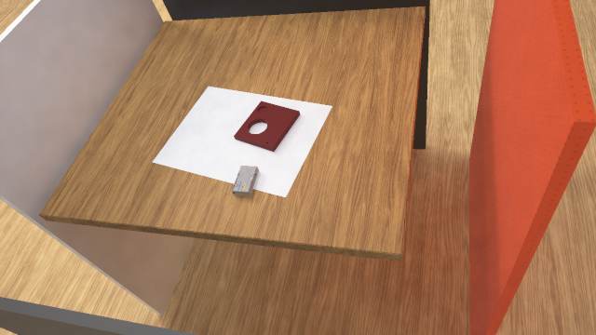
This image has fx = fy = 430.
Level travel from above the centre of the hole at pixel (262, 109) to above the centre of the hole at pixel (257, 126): 5.4 cm
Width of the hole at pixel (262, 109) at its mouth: 2.4 cm
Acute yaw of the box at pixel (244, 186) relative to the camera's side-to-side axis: 77°
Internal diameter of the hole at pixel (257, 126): 4.9 cm
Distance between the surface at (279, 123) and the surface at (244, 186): 18.7 cm
